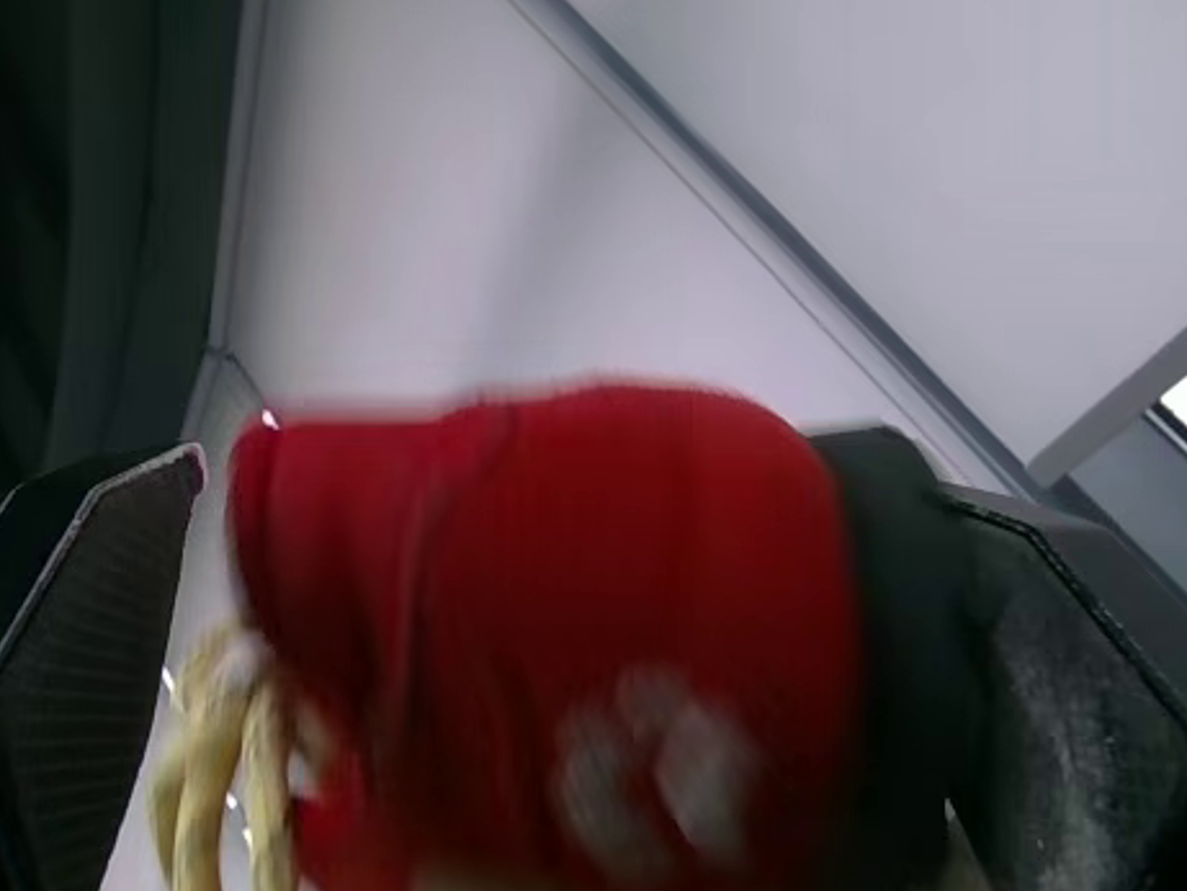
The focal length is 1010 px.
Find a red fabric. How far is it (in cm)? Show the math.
Position in the image: (472, 578)
Edges: (276, 652), (858, 652)
Size in the image = 858 − 276 = 582 px
Real size ≈ 4.9 cm
Depth = focal length × real size / size in the image = 1010 × 4.9 / 582 = 8.5 cm
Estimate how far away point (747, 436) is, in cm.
9.0
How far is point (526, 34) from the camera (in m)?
1.128
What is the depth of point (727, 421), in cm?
9.3
